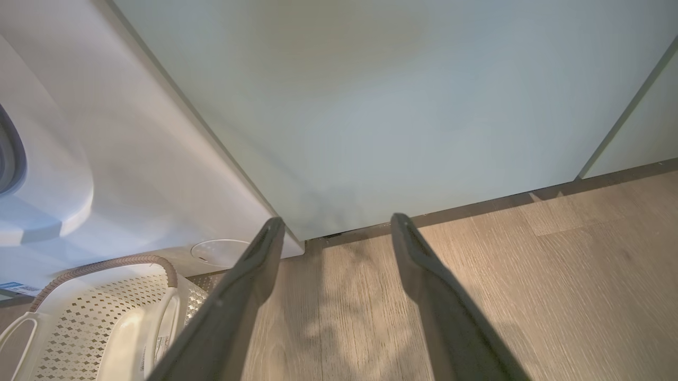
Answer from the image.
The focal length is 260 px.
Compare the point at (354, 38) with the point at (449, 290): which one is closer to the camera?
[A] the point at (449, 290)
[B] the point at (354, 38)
[A]
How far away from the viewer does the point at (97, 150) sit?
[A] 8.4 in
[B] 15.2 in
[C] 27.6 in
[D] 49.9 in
[A]
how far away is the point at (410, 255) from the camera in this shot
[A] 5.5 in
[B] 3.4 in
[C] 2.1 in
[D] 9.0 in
[B]
